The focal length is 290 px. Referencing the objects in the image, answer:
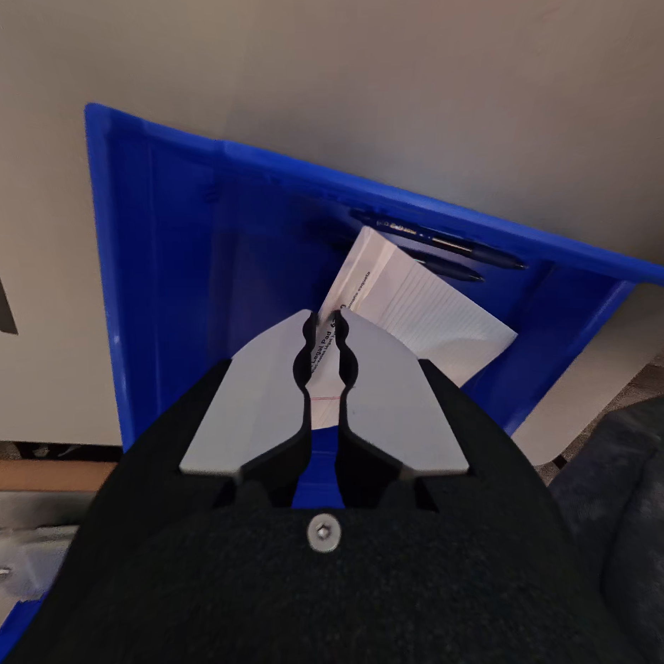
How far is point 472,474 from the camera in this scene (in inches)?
2.46

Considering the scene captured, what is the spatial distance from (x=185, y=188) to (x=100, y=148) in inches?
2.35

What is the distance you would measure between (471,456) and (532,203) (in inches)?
8.56

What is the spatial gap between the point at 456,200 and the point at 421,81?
0.237ft

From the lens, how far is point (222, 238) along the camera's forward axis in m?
0.192

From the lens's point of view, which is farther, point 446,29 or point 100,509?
point 446,29

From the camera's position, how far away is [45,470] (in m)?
0.269

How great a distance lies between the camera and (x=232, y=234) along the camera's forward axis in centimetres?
19.1

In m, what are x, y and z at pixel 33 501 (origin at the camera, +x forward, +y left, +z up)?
(0.261, 0.277, -0.157)

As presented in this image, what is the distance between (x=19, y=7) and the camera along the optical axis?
0.428 feet

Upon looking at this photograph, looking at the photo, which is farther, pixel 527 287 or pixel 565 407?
pixel 565 407

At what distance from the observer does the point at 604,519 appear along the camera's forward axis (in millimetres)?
394

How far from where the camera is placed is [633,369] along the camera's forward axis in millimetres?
315

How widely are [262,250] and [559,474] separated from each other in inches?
24.40

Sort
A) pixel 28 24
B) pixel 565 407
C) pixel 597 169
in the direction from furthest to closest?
pixel 565 407 → pixel 597 169 → pixel 28 24

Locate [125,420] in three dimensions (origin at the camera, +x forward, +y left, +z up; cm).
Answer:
(13.7, 10.0, -4.3)

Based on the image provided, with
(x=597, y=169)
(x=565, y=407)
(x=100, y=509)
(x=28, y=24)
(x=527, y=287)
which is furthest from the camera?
(x=565, y=407)

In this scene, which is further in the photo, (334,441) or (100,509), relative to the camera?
(334,441)

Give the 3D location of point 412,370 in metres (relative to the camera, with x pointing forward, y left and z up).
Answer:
(0.090, -0.025, -0.012)

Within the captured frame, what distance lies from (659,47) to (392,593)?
0.991ft

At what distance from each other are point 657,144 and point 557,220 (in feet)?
0.232

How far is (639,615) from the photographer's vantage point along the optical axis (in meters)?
0.308

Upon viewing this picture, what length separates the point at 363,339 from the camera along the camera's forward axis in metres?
0.105
